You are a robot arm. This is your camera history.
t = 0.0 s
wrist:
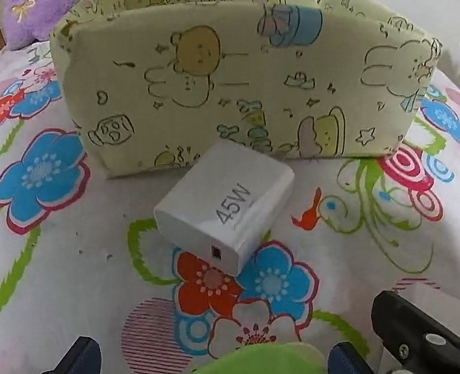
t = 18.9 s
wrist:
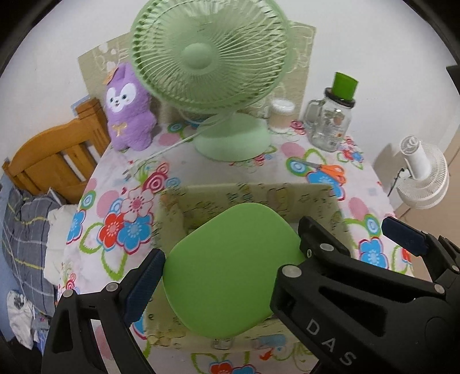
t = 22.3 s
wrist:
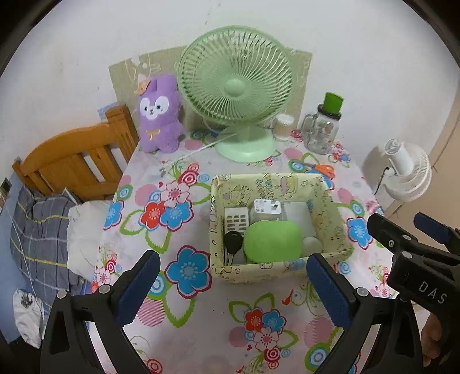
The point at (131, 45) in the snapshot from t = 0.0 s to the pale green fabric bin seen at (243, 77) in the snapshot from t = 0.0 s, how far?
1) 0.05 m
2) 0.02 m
1) 0.05 m
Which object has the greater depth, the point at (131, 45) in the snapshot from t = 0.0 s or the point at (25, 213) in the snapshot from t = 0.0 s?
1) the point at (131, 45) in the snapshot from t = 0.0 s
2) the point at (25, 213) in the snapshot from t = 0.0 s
2) the point at (25, 213) in the snapshot from t = 0.0 s
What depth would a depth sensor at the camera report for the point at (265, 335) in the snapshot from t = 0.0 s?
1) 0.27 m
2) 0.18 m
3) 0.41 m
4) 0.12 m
4) 0.12 m
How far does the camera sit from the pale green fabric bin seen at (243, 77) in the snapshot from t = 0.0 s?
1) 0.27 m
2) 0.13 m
2) 0.13 m
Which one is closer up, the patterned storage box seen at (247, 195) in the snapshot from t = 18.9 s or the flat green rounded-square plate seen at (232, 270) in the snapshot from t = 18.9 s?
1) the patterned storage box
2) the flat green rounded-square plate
2) the flat green rounded-square plate
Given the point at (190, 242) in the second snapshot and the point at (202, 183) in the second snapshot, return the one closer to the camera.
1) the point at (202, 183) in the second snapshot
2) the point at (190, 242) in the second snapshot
2) the point at (190, 242) in the second snapshot
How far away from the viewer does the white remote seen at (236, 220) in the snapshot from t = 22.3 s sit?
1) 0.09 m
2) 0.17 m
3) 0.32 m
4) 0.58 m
3) 0.32 m
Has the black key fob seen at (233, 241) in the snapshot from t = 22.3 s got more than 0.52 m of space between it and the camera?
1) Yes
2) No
2) No
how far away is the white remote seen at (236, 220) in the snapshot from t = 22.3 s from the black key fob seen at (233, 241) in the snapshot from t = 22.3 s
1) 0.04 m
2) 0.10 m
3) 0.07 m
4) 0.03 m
1) 0.04 m
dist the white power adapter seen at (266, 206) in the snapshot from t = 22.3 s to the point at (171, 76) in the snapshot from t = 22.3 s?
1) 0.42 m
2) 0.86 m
1) 0.42 m
